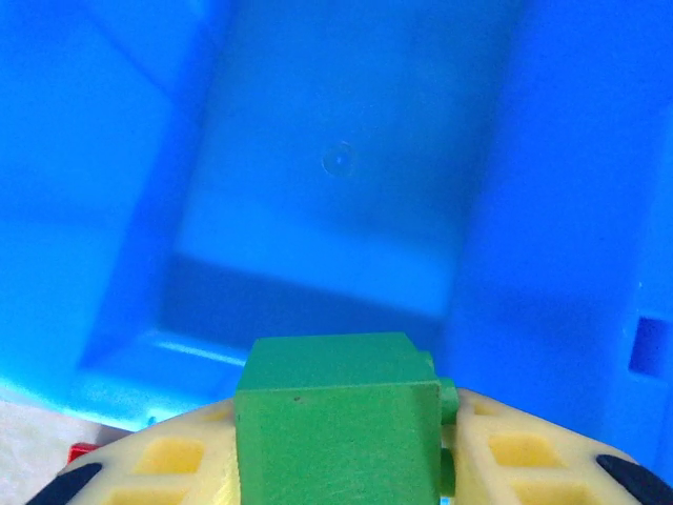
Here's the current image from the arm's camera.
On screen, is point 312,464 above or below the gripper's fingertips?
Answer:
Point 312,464 appears below the gripper's fingertips in the frame.
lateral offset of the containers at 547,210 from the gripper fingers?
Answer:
For the containers at 547,210: 6.0 centimeters right.
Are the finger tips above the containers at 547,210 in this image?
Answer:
No.
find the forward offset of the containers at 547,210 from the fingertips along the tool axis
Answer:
4.5 centimeters more.
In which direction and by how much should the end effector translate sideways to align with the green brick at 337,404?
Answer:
For the green brick at 337,404: 0.2 centimeters left.
